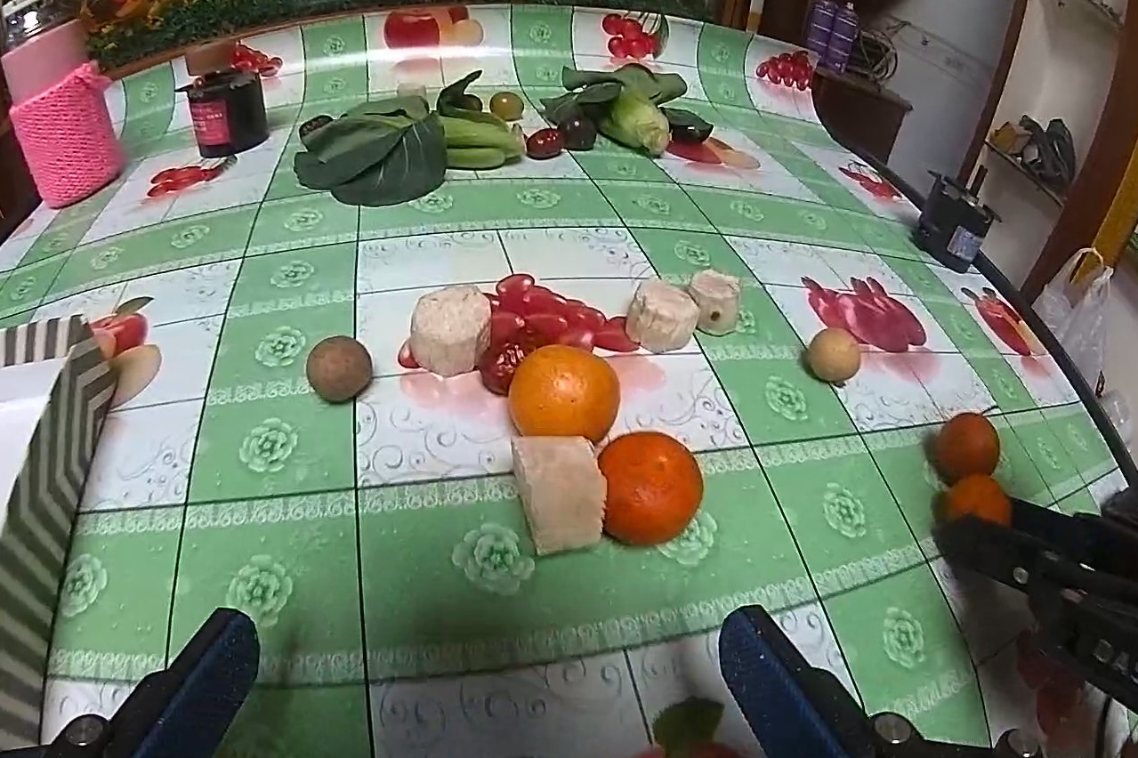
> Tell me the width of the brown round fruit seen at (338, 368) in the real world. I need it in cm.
2.2 centimeters
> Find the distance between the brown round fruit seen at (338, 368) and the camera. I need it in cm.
17.3 centimeters
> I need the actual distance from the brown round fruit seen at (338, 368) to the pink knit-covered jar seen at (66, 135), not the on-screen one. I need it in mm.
342 millimeters
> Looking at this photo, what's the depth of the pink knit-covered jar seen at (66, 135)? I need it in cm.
25.9 centimeters
